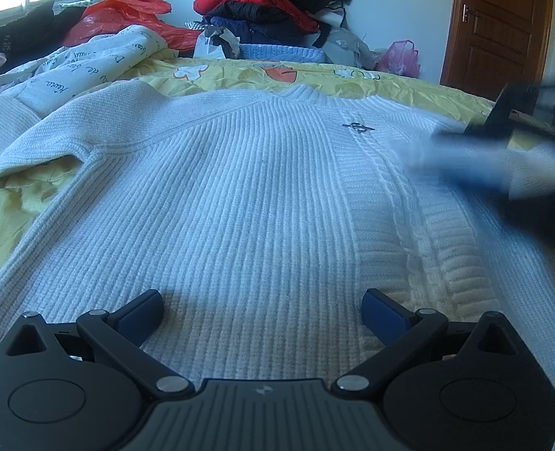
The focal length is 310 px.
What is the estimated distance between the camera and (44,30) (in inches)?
23.27

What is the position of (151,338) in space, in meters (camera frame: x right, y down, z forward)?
(-0.056, 0.051, 0.125)

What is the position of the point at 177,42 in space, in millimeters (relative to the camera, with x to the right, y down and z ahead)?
(-273, -509, 720)

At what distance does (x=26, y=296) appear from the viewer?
0.408 ft

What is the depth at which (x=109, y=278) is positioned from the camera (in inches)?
5.68

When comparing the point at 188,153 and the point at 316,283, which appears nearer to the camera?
the point at 316,283

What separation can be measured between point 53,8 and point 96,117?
0.91 m

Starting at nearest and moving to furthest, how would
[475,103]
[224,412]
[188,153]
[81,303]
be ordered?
[224,412]
[81,303]
[188,153]
[475,103]

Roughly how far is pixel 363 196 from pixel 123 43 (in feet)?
1.86

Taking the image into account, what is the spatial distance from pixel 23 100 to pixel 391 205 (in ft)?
1.56

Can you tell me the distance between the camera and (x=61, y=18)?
2.064 feet

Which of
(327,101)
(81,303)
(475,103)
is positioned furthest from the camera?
(475,103)

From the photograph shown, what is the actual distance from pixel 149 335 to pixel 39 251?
0.09m

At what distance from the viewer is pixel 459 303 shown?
14.3 cm

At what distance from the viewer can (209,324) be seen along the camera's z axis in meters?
0.13

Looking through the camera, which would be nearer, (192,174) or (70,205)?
(70,205)

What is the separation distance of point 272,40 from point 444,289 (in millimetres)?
1541

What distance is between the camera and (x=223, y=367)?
118 mm

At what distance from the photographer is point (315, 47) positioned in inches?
62.21

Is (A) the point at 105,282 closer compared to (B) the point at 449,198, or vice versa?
(A) the point at 105,282

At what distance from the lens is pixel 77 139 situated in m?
0.20

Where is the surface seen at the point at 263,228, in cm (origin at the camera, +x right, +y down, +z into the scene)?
(-0.8, 0.2, 18.0)

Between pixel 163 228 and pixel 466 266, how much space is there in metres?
0.18
